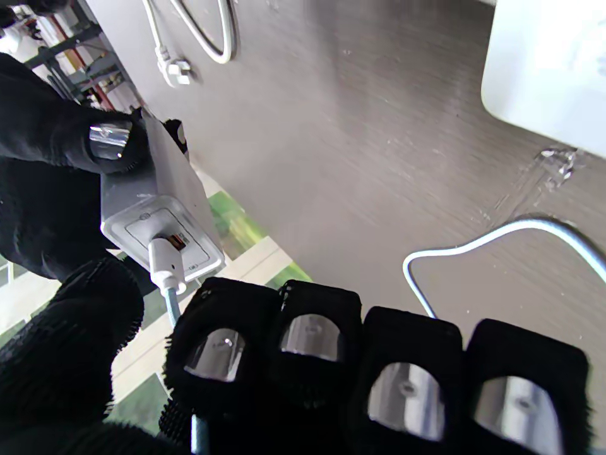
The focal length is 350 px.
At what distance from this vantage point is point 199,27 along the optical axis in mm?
332

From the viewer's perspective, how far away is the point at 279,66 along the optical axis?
25.7cm

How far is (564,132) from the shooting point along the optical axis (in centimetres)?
9.6

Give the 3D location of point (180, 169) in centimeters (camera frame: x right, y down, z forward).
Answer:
(-5.2, -2.4, 14.5)

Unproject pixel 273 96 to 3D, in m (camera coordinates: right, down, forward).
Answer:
(-0.025, -0.110, 0.295)

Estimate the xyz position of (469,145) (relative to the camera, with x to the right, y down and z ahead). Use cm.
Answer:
(7.5, -3.7, 16.0)

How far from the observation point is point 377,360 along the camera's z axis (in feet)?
0.27

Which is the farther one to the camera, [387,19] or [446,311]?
[446,311]

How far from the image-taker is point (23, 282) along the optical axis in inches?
25.66

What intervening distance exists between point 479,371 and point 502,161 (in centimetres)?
10.2

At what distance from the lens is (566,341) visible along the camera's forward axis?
17.9 cm

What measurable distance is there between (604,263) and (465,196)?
0.06 metres

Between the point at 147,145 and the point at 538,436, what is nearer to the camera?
the point at 538,436

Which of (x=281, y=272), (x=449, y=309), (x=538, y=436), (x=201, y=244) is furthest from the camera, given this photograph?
(x=281, y=272)

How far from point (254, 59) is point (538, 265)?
245 millimetres

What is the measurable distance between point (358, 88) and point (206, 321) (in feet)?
0.52

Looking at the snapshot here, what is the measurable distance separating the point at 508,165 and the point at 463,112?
1.16 inches

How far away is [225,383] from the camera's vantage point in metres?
0.08

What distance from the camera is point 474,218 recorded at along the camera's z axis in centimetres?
18.4

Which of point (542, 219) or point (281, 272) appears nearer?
point (542, 219)

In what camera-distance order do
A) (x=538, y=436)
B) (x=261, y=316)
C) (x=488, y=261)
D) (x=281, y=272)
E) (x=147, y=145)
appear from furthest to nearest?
(x=281, y=272) > (x=488, y=261) > (x=147, y=145) > (x=261, y=316) > (x=538, y=436)

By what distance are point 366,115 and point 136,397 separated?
55.8cm

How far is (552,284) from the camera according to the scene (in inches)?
6.51
